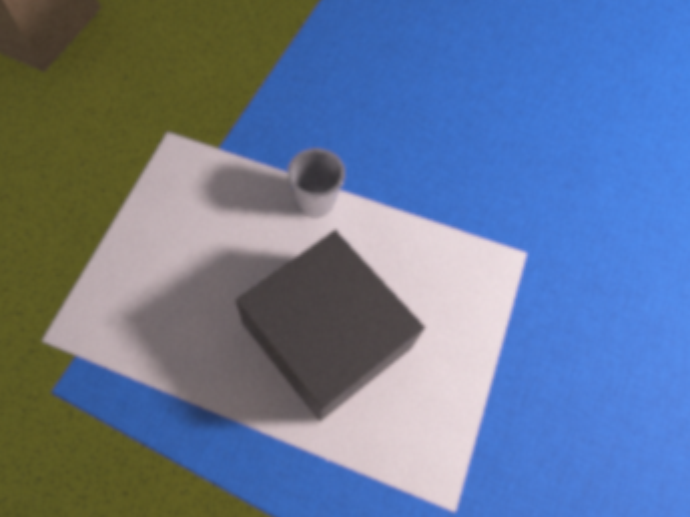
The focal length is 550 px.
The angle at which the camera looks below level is 64 degrees.
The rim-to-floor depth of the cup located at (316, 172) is 5 centimetres.
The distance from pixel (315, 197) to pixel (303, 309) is 12 centimetres.
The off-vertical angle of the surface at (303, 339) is 90 degrees.
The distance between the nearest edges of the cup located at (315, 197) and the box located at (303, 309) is 4 centimetres.
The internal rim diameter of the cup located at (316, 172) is 5 centimetres.
